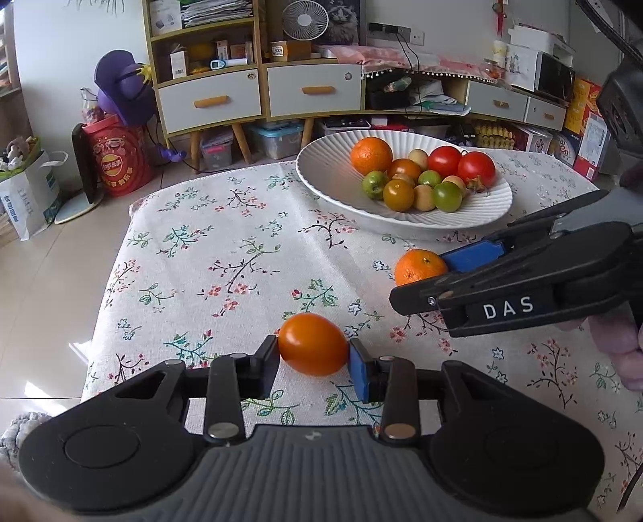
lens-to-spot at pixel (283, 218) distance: 0.267m
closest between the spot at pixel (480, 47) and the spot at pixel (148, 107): the spot at pixel (148, 107)
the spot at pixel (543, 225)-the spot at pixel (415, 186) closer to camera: the spot at pixel (543, 225)
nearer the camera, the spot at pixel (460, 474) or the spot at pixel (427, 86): the spot at pixel (460, 474)
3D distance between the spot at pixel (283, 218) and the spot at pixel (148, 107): 1.049m
